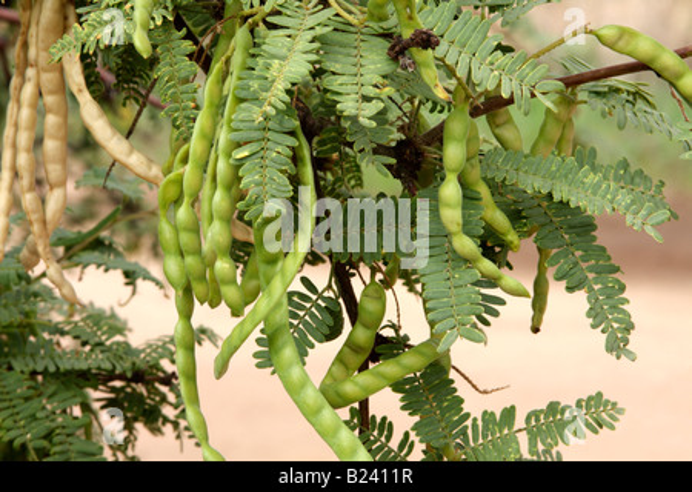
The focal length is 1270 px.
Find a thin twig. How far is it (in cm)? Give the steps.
Location: (133, 123)
Edge pixels: (103, 186), (156, 79)
Size in pixels = √((156 − 103)² + (186 − 79)²) = 119 px
True size ≈ 5.5 cm
Distance = focal length × true size / size in pixels = 1270 × 5.5 / 119 = 58.7 cm
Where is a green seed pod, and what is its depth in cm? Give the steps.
Location: (189, 372)
Edge pixels: (179, 292), (206, 460)
Size in pixels = √((206 − 179)² + (460 − 292)²) = 170 px
True size ≈ 7.0 cm
Distance = focal length × true size / size in pixels = 1270 × 7.0 / 170 = 52.3 cm
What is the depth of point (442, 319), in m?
0.503
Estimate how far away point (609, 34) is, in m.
0.495
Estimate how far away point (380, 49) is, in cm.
50.3
